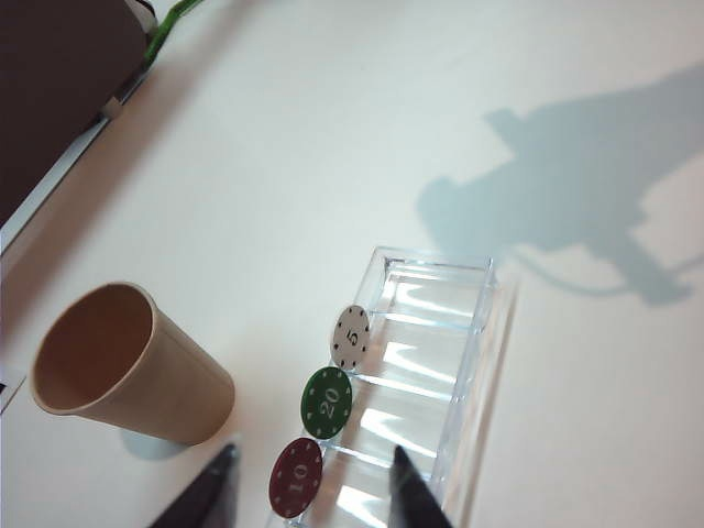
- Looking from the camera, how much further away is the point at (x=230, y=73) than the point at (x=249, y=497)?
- 11.3 inches
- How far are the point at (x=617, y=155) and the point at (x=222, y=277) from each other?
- 11.4 inches
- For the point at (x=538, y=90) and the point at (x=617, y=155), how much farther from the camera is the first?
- 2.3 inches
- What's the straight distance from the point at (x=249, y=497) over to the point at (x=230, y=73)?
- 18.0 inches
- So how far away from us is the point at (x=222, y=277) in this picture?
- 15.1 inches
